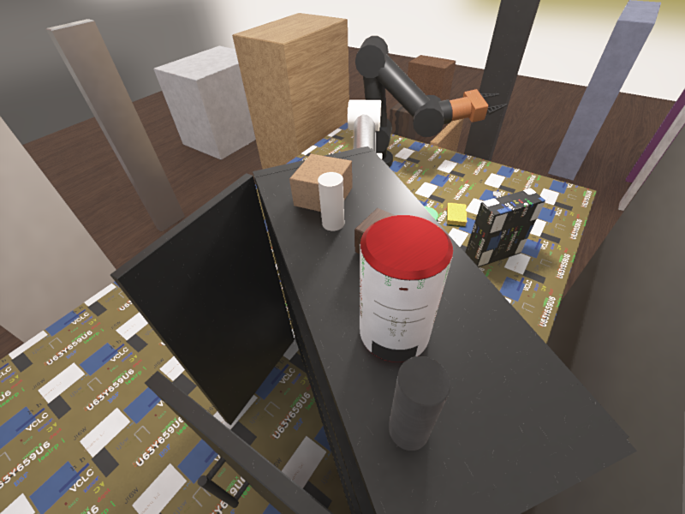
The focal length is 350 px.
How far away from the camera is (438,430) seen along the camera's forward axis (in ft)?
0.892

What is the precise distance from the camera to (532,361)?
1.013ft

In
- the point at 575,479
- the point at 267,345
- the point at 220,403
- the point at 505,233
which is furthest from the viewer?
the point at 505,233

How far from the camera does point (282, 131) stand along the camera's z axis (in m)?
1.991

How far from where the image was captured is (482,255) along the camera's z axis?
1.005 metres

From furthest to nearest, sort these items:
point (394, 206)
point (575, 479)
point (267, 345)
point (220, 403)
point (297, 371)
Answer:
1. point (297, 371)
2. point (267, 345)
3. point (220, 403)
4. point (394, 206)
5. point (575, 479)

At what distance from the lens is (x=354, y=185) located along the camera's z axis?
508 mm

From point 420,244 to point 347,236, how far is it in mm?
195

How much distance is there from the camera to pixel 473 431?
271 mm

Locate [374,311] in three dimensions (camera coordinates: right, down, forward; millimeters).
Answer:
(25, 42, 267)

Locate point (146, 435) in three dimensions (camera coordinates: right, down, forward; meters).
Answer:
(-0.420, 0.383, 0.742)

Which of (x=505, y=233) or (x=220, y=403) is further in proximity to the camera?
(x=505, y=233)

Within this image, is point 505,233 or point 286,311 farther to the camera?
point 505,233

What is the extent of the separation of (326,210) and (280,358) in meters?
0.547

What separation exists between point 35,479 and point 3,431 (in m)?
0.158

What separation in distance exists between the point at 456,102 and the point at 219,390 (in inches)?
44.03

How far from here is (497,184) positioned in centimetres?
133.4

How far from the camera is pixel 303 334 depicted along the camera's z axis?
0.518 metres

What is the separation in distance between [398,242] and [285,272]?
0.388 metres

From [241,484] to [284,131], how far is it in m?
1.757

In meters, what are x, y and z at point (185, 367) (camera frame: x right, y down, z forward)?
(-0.251, 0.176, 0.552)

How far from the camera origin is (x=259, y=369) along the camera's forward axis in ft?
2.547

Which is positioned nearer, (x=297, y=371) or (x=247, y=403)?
(x=247, y=403)
